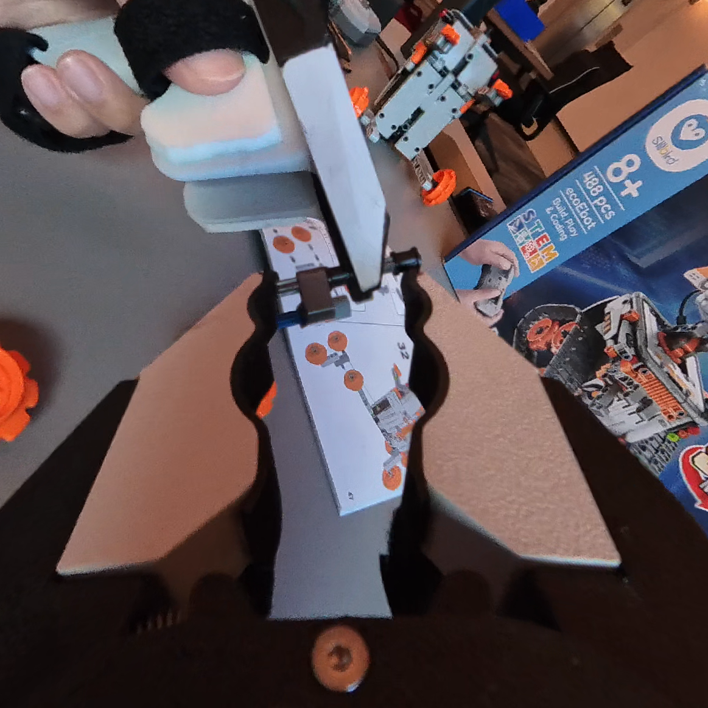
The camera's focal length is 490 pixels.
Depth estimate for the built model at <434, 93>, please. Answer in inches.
17.0 inches
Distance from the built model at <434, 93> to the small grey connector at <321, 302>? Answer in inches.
15.0 inches
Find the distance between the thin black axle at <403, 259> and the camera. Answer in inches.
5.5 inches
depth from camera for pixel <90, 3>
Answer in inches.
6.2 inches
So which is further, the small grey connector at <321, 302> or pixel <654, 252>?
pixel <654, 252>
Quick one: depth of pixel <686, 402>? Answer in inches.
12.0 inches
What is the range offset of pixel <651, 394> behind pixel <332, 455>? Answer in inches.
2.9 inches
